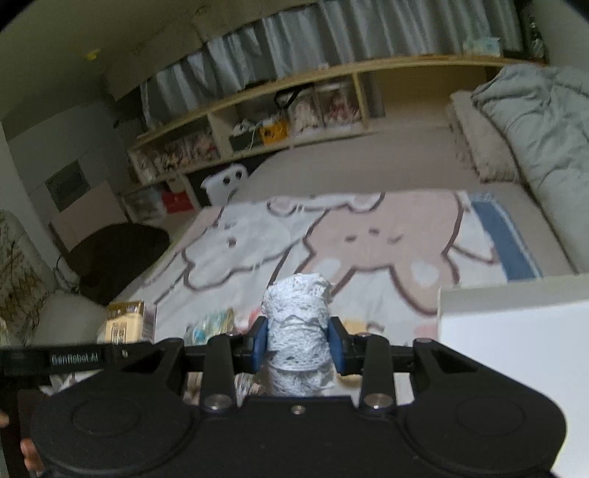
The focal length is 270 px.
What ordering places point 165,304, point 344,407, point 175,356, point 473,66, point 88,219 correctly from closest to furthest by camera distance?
1. point 344,407
2. point 175,356
3. point 165,304
4. point 473,66
5. point 88,219

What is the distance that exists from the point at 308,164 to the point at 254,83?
0.514 m

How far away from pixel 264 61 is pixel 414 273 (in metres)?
1.402

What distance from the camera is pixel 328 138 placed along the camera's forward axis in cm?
110.3

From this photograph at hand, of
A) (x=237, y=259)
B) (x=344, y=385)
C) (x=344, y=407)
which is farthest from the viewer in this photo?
(x=237, y=259)

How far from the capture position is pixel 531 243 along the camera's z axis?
15.37 inches

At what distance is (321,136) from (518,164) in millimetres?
811

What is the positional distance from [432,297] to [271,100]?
1.310 m

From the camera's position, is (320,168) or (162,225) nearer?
(320,168)

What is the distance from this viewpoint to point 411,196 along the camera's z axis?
57.2cm

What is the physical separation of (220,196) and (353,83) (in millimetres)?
768

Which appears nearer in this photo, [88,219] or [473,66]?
[473,66]

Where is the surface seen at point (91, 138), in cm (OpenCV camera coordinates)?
(-187.7, -104.5, 175.4)

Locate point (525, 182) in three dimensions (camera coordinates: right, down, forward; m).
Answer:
(0.612, -0.198, 0.542)

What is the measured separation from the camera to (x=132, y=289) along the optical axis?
104.0 centimetres

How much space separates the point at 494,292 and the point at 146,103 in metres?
2.102

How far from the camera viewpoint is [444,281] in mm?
378

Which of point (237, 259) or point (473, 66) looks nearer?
point (237, 259)

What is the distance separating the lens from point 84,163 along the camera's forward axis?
174.0 centimetres

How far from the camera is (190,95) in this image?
1.414 metres

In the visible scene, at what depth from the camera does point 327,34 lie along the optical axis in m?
1.030

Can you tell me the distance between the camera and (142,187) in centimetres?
156.3

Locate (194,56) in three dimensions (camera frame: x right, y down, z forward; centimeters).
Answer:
(-63.4, -118.1, 122.3)
